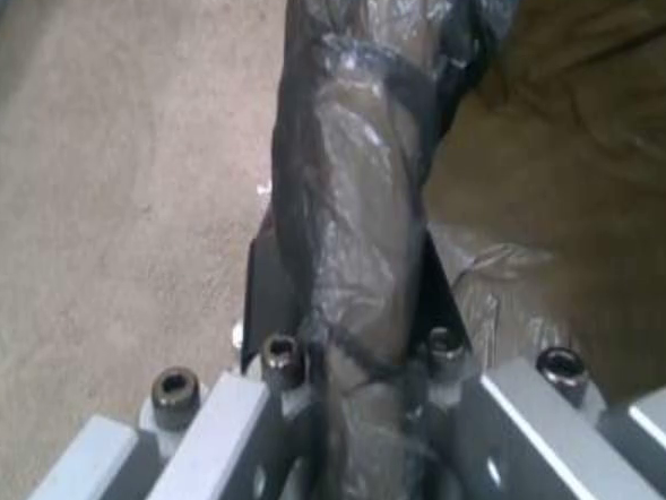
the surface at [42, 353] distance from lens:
507 millimetres
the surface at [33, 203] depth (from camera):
573 millimetres
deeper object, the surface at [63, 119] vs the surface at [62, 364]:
the surface at [63, 119]
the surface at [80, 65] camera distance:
667 millimetres
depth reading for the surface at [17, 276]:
534 millimetres
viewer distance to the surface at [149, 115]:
657 millimetres
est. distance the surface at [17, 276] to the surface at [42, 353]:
73 millimetres
